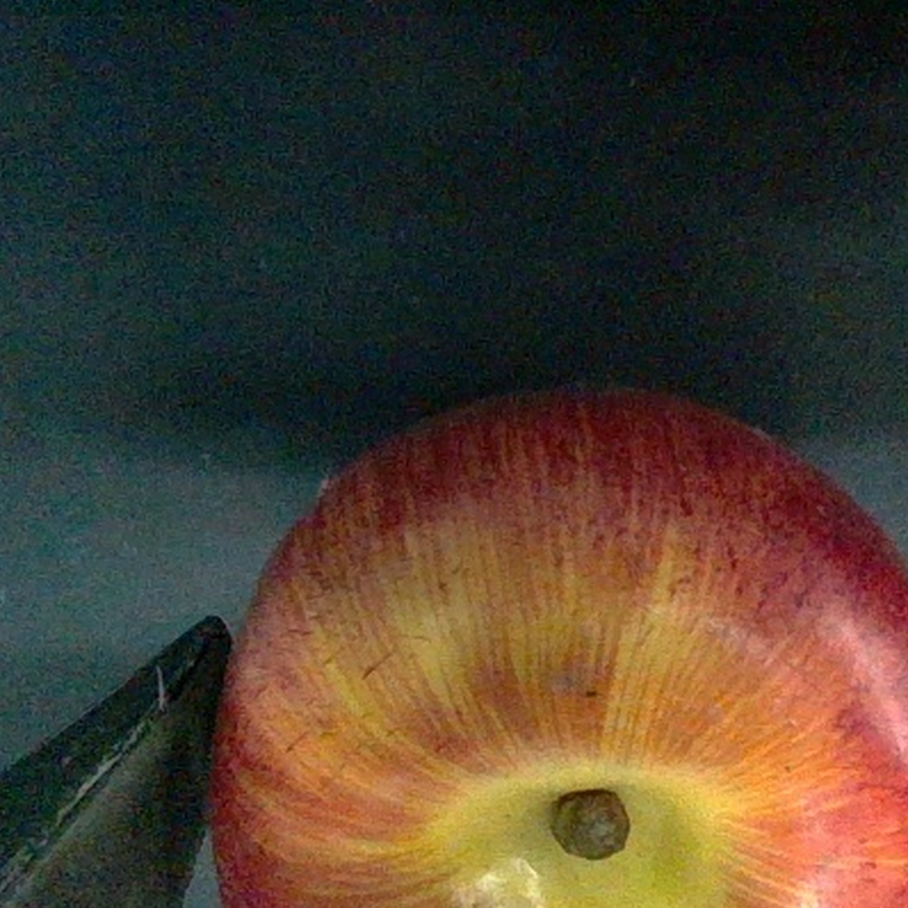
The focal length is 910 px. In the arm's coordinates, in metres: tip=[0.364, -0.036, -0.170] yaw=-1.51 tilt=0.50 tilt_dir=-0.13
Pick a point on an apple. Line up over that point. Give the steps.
Apple: pixel (601, 703)
Where the gripper would land: (603, 656)
Gap right in the picture ≈ -0.006 m
Gap up in the picture ≈ 0.003 m
Picture right, in the arm's axes = (cos(yaw), sin(yaw)) = (cos(-1.51), sin(-1.51)) = (0.061, -0.998)
Picture up, in the arm's axes = (-sin(yaw), cos(yaw)) = (0.998, 0.061)
Move = gap right × picture right + gap up × picture up = -0.006 × (0.061, -0.998) + 0.003 × (0.998, 0.061) = (0.003, 0.006) m
New position = tip + move = (0.364, -0.036) + (0.003, 0.006) = (0.367, -0.030) m
Distance to move = √(0.003² + 0.006²) = 0.007 m
Lined up before moving (within 0.02 m)? 0.007 < 0.02, so yes
